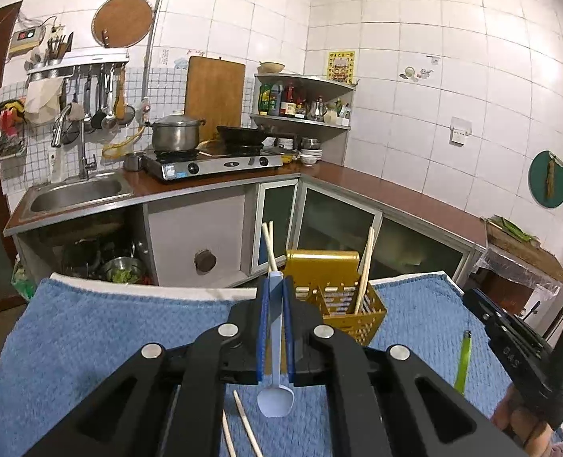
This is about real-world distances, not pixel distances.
Next, the distance between the spot at column 350, row 323 and the spot at column 199, row 232. -> 100.8 centimeters
Determine whether the spot at column 318, row 247 is positioned at a distance of less than 80 centimeters from the camera. (Y/N) -> N
Calculate the distance from the spot at column 448, row 93 to the spot at column 318, row 247. -> 133.3 centimeters
How far off is the spot at column 448, row 93 from whoever took this picture? -> 110.9 centimeters
Measure the straight-line distance from the spot at column 418, row 336 to the spot at column 306, row 415. -> 27.3 centimeters
Which is at less depth: the spot at column 350, row 323 or the spot at column 418, row 336? -> the spot at column 350, row 323
If I'm looking through this camera, how far away is the spot at column 199, row 232? -> 115.5 centimeters
